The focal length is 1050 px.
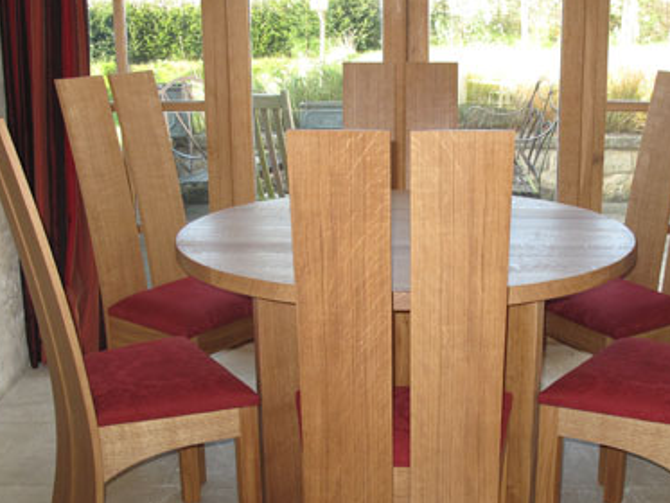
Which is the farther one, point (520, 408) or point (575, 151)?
point (575, 151)

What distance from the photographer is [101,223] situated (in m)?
3.22

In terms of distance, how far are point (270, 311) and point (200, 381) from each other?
242 millimetres

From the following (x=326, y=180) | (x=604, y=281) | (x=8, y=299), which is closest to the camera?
(x=326, y=180)

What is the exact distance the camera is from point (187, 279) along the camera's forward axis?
340 cm

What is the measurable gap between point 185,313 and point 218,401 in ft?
2.08

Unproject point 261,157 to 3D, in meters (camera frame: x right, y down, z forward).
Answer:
(-0.29, -0.37, 4.18)

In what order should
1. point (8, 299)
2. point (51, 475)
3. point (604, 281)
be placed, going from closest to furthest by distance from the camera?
point (604, 281) < point (51, 475) < point (8, 299)

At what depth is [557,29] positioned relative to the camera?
400 centimetres

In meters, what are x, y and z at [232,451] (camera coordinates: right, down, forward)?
(-0.33, 0.65, 3.41)

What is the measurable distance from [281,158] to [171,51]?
59 cm

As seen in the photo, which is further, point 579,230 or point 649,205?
point 649,205

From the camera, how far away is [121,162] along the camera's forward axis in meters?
3.32

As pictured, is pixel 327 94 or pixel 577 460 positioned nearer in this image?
pixel 577 460

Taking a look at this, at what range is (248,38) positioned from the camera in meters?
4.07

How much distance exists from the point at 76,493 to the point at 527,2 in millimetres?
2500

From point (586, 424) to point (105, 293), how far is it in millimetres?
1525

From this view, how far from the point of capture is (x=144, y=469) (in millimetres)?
3282

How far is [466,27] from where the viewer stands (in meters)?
4.02

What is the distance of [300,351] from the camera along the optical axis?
6.57 ft

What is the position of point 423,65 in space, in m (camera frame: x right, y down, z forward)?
(0.31, -0.65, 3.67)

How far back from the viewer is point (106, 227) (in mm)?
3228

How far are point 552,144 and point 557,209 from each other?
1053mm
